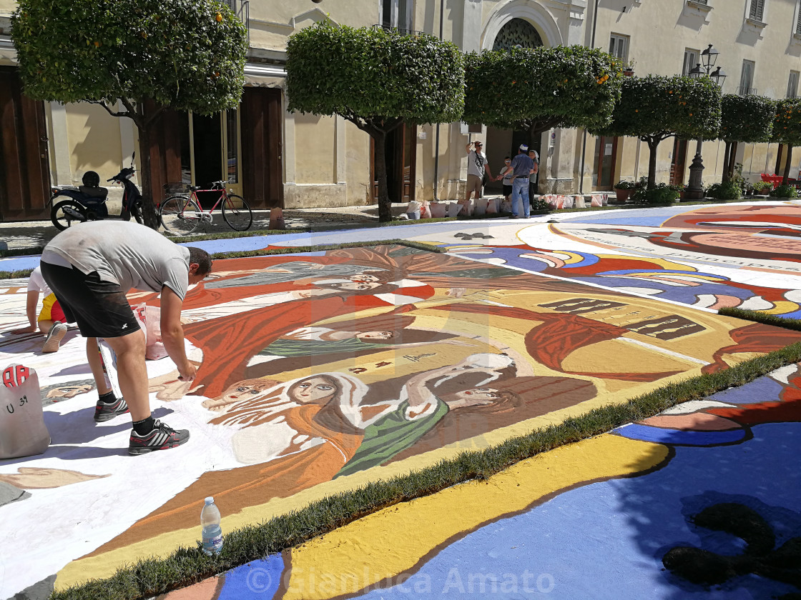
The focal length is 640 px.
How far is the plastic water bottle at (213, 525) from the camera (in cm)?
272.9
